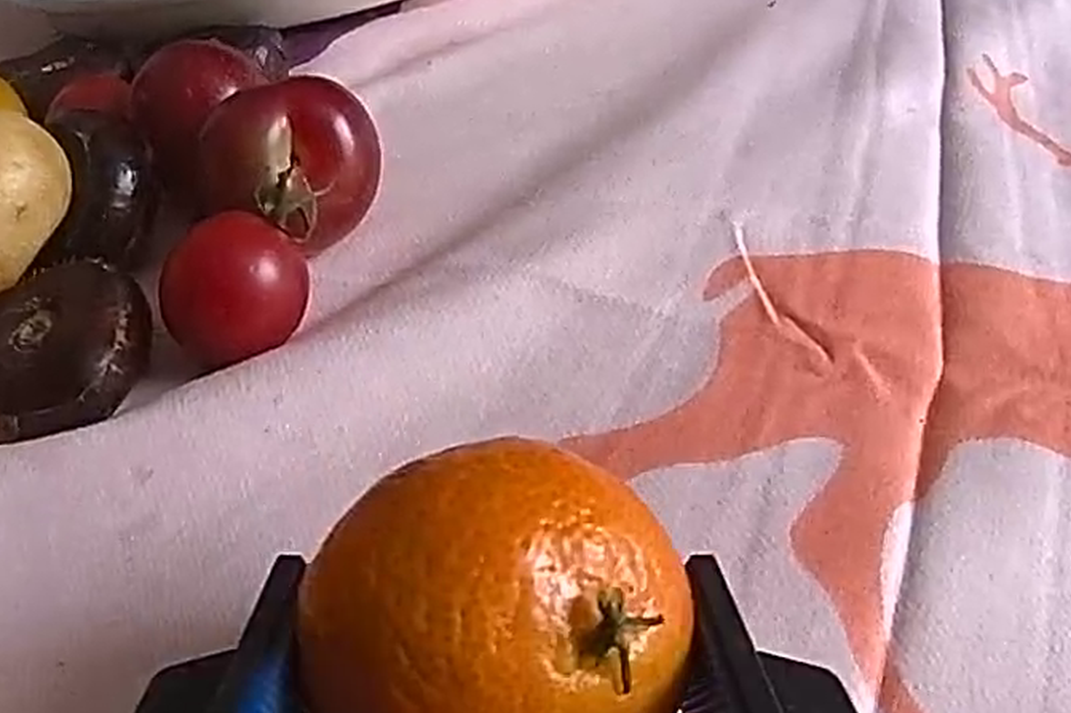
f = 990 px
After turning the image a quarter turn counterclockwise, would the red tomato located at column 232, row 287 sit above or below the dark purple fruit located at column 55, row 351?
Above.
If this image were displayed normally, would the red tomato located at column 232, row 287 show up on the left or right half?
Left.
If this photo were rotated 90 degrees clockwise, would the dark purple fruit located at column 55, row 351 end up nearer the bottom or top?
Top.
